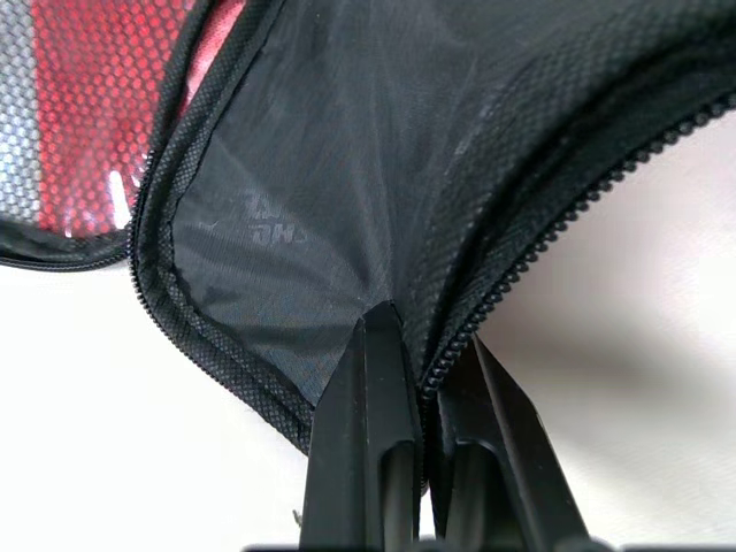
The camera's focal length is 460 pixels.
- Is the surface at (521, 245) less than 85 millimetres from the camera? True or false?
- True
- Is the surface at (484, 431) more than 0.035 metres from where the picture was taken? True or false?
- True
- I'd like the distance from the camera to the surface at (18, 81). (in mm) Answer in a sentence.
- The estimated depth of the surface at (18, 81) from the camera is 165 millimetres.
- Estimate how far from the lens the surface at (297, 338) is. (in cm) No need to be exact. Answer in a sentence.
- In camera coordinates, the surface at (297, 338) has a depth of 12 centimetres.
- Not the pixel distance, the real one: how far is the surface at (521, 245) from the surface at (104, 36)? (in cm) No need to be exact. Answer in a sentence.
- The surface at (521, 245) and the surface at (104, 36) sit about 16 centimetres from each other.
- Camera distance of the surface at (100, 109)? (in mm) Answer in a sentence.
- The surface at (100, 109) has a depth from the camera of 156 millimetres.
